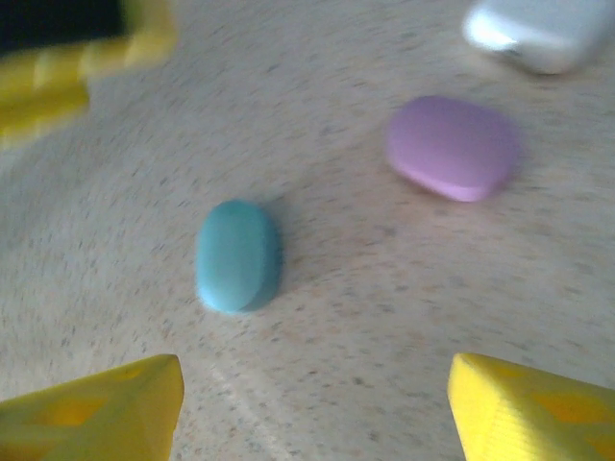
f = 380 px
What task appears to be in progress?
Possibly picking up a small rounded object
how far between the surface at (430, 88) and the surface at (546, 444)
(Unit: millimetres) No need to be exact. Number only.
187
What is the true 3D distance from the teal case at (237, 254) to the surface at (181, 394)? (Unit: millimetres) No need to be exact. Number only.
98
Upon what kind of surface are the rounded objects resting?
A speckled, stone-like surface
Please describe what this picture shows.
The picture shows a teal rounded object, a purple rounded object and part of a white or silver object on a speckled surface, with yellow gripper fingers at the lower edge and a blurred yellow and black item at the upper left.
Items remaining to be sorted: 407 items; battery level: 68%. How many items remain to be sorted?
407 items
